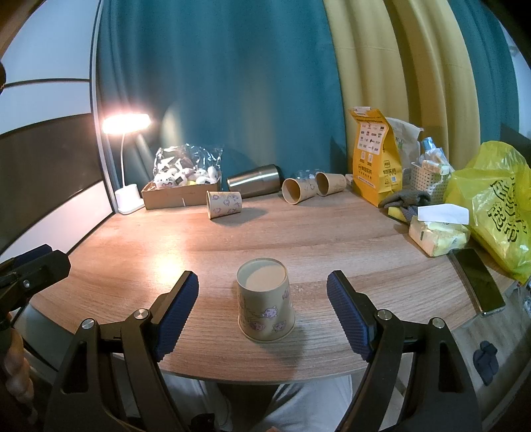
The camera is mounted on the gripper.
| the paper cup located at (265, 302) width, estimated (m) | 0.055 |
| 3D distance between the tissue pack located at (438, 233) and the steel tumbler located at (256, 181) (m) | 0.481 |
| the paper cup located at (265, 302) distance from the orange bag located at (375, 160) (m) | 0.446 |
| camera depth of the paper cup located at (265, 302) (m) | 0.185 |
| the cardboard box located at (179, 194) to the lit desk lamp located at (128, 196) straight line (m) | 0.213 |
